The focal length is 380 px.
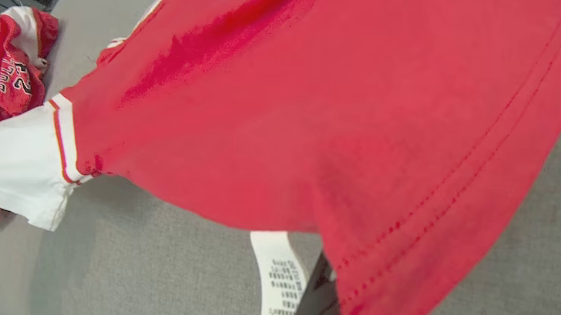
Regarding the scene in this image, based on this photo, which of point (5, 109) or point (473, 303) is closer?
point (473, 303)

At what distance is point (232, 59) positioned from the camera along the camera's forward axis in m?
0.280

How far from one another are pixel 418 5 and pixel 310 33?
0.234ft

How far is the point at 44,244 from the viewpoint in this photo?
1.408ft

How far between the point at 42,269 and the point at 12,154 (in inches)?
6.83

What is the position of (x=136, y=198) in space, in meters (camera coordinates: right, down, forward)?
(-0.115, 0.034, 0.339)

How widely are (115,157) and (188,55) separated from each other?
0.086m

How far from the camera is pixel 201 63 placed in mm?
293

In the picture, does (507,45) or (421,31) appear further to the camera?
(421,31)

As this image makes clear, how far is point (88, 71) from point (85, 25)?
9.4 centimetres

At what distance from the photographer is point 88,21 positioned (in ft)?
1.721

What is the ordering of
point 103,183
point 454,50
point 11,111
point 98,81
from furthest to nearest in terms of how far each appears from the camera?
point 11,111
point 103,183
point 98,81
point 454,50

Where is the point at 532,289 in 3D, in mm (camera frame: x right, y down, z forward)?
(109, 58, 149)

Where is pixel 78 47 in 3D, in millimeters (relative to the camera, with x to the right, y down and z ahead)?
(-241, -133, 514)

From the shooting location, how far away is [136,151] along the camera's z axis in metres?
0.275

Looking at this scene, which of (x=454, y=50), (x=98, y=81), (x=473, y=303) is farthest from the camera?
(x=98, y=81)

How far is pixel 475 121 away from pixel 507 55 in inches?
1.46

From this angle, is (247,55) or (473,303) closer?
(473,303)

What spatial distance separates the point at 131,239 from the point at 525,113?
0.302 meters

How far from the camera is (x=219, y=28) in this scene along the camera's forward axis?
0.919 feet

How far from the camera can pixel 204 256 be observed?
278 millimetres

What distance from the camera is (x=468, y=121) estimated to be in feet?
0.557

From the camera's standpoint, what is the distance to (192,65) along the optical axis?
11.60 inches
